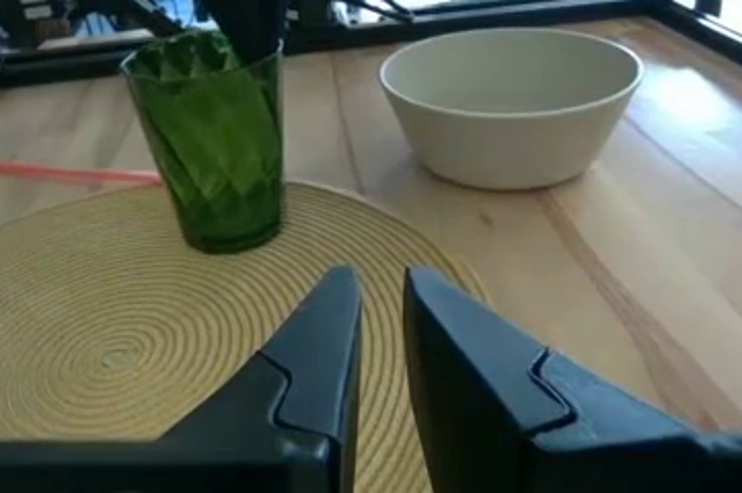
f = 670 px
(1) My fingers vs the green cup @ (206, 97): how far apart, left to right? Report lengths in mm.
Solution: Left: 72 mm
(2) hmm, the white bowl @ (508, 97)... left of my hand or right?
Solution: Right
(3) Along the gripper's forward direction, how far do the fingertips have left to the green cup @ (206, 97)? Report lengths in mm.
Solution: 230 mm
(4) By how much should the gripper move forward to bring its tips level with the white bowl @ (508, 97)? Report lengths in mm.
Solution: 413 mm
